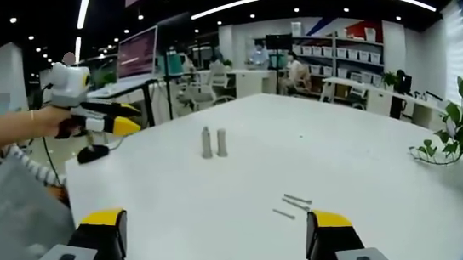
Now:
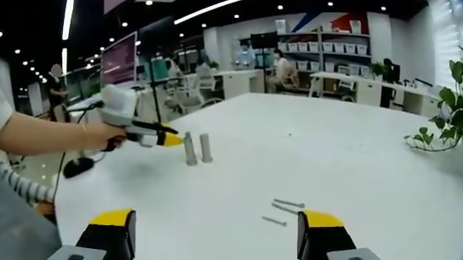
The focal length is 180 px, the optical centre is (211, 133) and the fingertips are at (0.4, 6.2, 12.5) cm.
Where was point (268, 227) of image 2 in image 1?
[277, 221]
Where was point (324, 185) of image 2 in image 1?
[331, 186]
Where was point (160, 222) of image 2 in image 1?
[170, 211]
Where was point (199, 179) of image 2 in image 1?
[213, 172]
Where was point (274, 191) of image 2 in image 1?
[284, 187]
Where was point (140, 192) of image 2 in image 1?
[154, 181]
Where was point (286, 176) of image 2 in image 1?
[296, 174]
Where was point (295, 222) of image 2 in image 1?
[304, 218]
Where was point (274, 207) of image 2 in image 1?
[284, 202]
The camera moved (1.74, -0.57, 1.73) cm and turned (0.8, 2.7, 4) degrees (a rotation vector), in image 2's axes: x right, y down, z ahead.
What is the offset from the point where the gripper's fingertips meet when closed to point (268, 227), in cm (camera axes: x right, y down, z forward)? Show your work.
Match in image 1: (277, 221)
Lens distortion: too large to triangulate
Depth ~ 21.7 cm
Right of the camera ~ 7.8 cm
Down from the camera ~ 13.1 cm
Offset = (right, down, depth) - fingertips = (7.8, 13.1, 21.7) - (0.4, 6.2, 12.5) = (7.4, 6.9, 9.2) cm
Between the fingers? no
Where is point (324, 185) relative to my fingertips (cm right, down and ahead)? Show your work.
Match in image 1: (331, 186)
Lens distortion: too large to triangulate
Depth ~ 26.9 cm
Right of the camera ~ 20.4 cm
Down from the camera ~ 9.4 cm
Offset = (right, down, depth) - fingertips = (20.4, 9.4, 26.9) - (0.4, 6.2, 12.5) = (20.0, 3.2, 14.4) cm
Between the fingers? no
